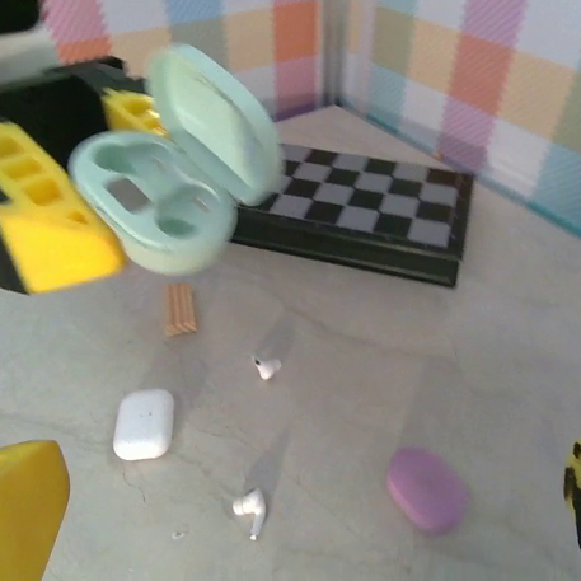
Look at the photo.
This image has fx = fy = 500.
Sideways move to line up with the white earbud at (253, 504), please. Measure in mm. 41 millimeters left
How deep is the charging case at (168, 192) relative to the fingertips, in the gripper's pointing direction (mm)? Around 91 millimeters
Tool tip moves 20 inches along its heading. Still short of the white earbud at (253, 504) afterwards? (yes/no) No
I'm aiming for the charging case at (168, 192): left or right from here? Left
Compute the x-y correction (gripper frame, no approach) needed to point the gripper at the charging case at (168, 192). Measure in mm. 48 millimeters left, 25 millimeters up
